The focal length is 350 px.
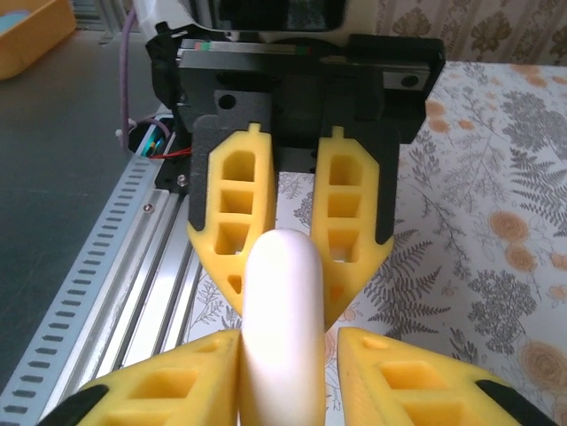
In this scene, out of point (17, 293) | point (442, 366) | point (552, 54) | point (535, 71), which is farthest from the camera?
point (552, 54)

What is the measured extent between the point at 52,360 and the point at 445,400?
335 mm

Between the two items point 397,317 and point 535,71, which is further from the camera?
point 535,71

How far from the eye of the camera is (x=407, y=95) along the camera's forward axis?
0.13 metres

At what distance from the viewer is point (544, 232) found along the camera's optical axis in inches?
14.50

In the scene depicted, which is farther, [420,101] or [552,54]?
[552,54]

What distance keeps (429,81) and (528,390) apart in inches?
10.95

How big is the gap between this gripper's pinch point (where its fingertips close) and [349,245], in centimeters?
3.9

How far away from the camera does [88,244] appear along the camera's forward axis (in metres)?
0.36

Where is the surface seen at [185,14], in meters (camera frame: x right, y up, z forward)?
(-0.096, 0.188, 0.326)

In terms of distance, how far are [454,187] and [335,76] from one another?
0.35 meters

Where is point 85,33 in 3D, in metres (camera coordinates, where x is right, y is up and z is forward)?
(-0.388, 0.346, 0.661)

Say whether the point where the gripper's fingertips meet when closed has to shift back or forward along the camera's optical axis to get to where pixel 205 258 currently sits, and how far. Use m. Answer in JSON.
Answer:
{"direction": "forward", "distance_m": 0.018}

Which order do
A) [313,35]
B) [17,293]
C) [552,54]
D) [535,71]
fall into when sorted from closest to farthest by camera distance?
[313,35] < [17,293] < [535,71] < [552,54]

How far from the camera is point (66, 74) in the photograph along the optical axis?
0.57 metres

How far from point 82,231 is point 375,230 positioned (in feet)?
1.19

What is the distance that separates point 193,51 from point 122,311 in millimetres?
271

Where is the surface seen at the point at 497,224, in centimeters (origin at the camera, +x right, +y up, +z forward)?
(23.1, -1.2, 37.5)

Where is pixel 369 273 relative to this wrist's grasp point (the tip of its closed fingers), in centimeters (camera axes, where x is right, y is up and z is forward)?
(2.5, 1.6, 1.6)

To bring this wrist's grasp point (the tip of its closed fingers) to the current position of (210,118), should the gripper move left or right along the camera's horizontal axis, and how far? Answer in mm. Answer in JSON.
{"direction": "left", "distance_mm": 26}

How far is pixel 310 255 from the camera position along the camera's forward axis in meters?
0.09

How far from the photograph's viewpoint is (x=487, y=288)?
0.33 m

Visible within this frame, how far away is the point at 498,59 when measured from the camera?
2.144 feet

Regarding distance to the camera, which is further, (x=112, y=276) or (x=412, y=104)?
(x=112, y=276)

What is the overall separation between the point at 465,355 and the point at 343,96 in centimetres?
27.1

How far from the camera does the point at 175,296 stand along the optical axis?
1.066 feet

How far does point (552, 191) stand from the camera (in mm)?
405
